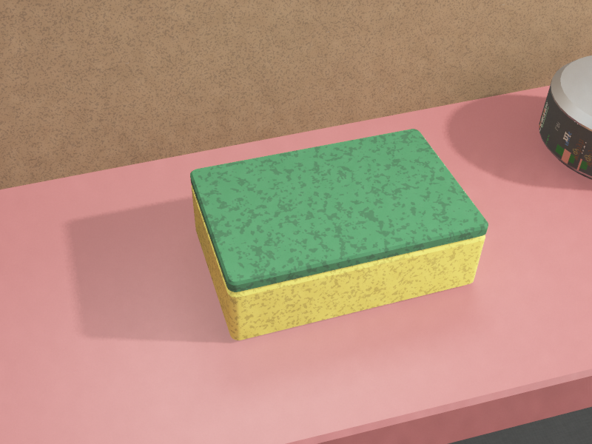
Seen from the camera, the sponge near [333, 231] lies at a depth of 30.5 cm.
Seen from the camera, the point at [420, 257] lies at a depth of 30.8 cm.
Seen from the camera, the point at [3, 212] lies at a depth of 36.5 cm.
Seen from the camera, the point at [431, 254] lies at a depth of 31.0 cm.
Seen from the camera, the point at [265, 132] lies at a depth of 40.9 cm.
Seen from the camera, the point at [89, 18] lies at a depth of 33.4 cm.
Measured from the camera, the farther of the point at [360, 85] and the point at [252, 271] is the point at [360, 85].
